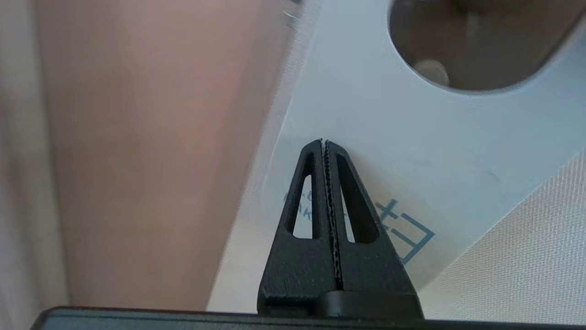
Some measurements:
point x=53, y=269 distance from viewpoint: 0.505 m
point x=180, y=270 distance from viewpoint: 0.384 m
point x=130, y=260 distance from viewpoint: 0.433 m
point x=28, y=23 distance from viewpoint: 0.320 m
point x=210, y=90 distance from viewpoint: 0.255 m
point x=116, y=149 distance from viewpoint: 0.352 m
